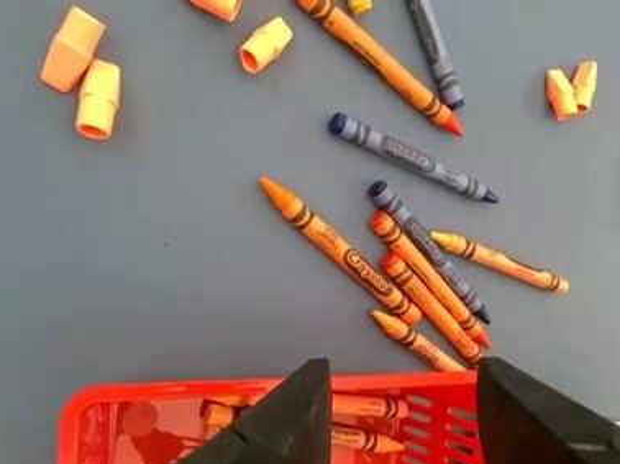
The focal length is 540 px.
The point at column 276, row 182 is 0 centimetres above the table.
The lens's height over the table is 20 centimetres.
